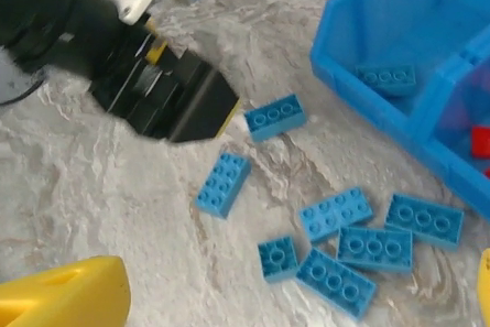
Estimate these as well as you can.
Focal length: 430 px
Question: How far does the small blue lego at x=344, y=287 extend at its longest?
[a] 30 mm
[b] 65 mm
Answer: [b]

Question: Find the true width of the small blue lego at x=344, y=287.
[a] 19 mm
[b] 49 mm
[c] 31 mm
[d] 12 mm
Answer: [c]

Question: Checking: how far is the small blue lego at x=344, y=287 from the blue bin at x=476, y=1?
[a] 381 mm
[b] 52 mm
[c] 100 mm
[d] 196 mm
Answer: [a]

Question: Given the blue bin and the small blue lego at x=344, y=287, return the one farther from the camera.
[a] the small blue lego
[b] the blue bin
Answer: [b]

